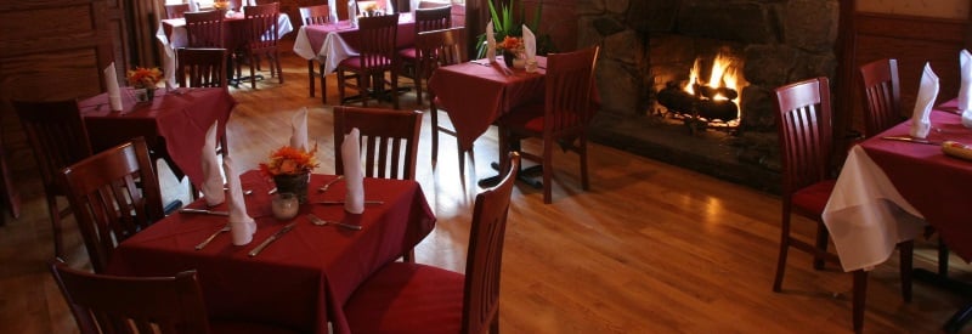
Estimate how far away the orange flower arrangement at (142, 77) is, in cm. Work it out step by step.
Edge pixels: (127, 76), (162, 77)
Physical span ≈ 17.6 cm
Apparent span = √((162 − 127)² + (77 − 76)²) = 35 px
Focal length ≈ 750 px
Distance = focal length × physical span / apparent span = 750 × 17.6 / 35 = 377.1 cm
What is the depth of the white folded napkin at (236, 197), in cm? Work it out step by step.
Edge pixels: (229, 157), (241, 246)
Physical span ≈ 24.3 cm
Apparent span = √((241 − 229)² + (246 − 157)²) = 90 px
Distance = focal length × physical span / apparent span = 750 × 24.3 / 90 = 202.5 cm
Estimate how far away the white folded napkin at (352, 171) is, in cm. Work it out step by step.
Edge pixels: (351, 129), (357, 214)
Physical span ≈ 25.1 cm
Apparent span = √((357 − 351)² + (214 − 129)²) = 85 px
Distance = focal length × physical span / apparent span = 750 × 25.1 / 85 = 221.5 cm
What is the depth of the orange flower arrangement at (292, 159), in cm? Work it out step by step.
Edge pixels: (258, 166), (319, 161)
Physical span ≈ 17.9 cm
Apparent span = √((319 − 258)² + (166 − 161)²) = 61 px
Distance = focal length × physical span / apparent span = 750 × 17.9 / 61 = 220.1 cm
